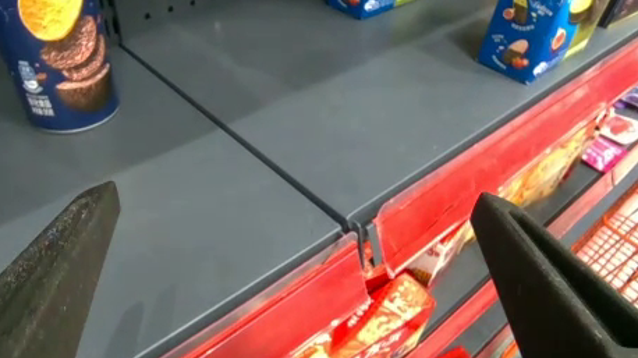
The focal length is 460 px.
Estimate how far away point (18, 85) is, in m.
0.28
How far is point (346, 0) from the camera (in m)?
0.42
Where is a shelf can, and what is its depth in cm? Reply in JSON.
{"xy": [43, 42], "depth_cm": 25.2}
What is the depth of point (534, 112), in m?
0.33
